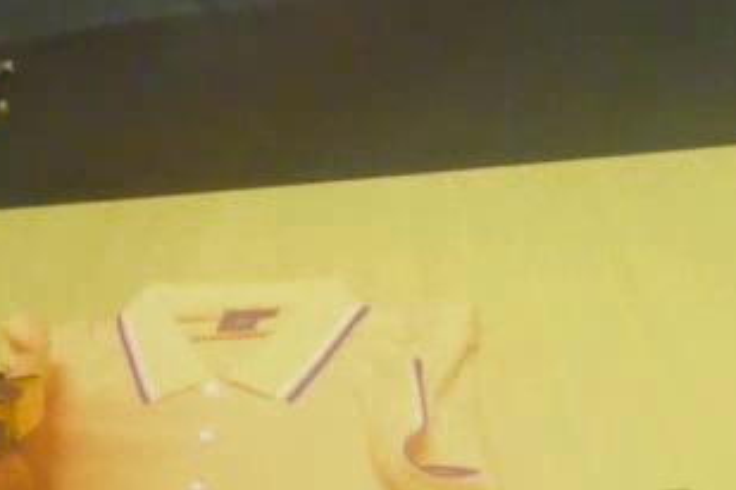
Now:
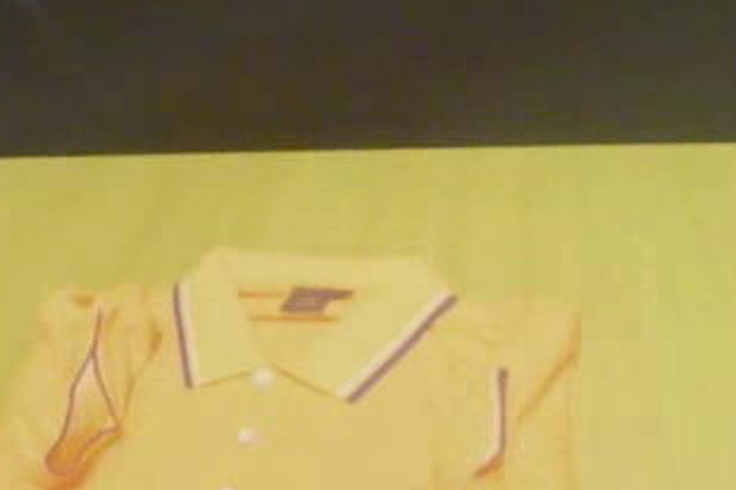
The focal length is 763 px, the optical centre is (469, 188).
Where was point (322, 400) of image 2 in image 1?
[265, 402]
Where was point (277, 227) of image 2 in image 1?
[200, 259]
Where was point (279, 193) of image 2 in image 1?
[197, 230]
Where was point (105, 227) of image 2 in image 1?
[41, 270]
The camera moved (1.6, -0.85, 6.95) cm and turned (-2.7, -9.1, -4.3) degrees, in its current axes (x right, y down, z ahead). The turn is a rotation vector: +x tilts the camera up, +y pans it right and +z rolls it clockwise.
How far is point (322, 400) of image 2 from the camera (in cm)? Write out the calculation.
In image 1: (265, 402)
Lens distortion: too large to triangulate
Estimated depth ≈ 38.7 cm
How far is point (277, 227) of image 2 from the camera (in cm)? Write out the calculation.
In image 1: (200, 259)
Lens distortion: too large to triangulate
Estimated depth ≈ 55.1 cm
